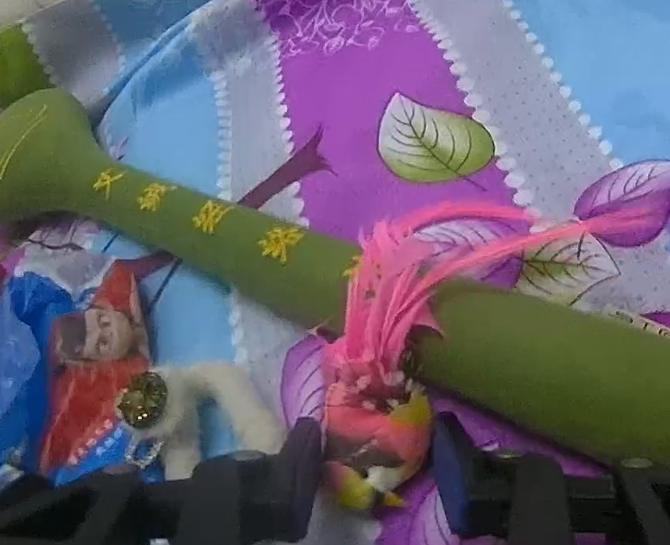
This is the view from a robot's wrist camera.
is the feather toy near (x=379, y=387) more distant from the lens than the green mallet near (x=221, y=229) Nope.
Estimate the camera's range to the bed near (x=521, y=64). 23.7 cm.
What's the z-distance of point (x=145, y=306) from the camera? 24.7 cm.
